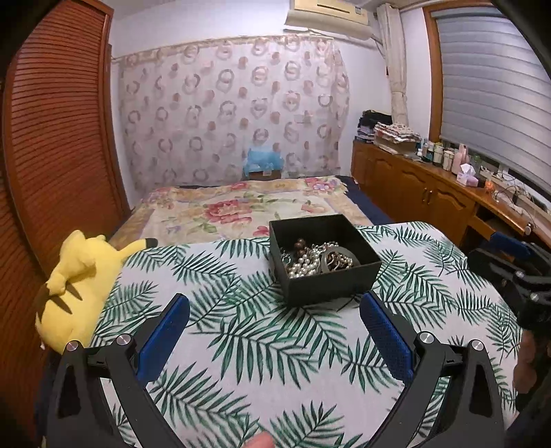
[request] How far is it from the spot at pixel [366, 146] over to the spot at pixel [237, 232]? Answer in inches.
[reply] 65
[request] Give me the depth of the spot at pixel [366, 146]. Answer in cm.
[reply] 185
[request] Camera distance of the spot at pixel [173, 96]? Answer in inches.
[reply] 60
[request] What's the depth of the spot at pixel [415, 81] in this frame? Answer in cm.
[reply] 130
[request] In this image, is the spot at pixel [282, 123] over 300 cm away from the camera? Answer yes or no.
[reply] no
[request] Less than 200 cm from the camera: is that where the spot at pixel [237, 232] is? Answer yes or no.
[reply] yes
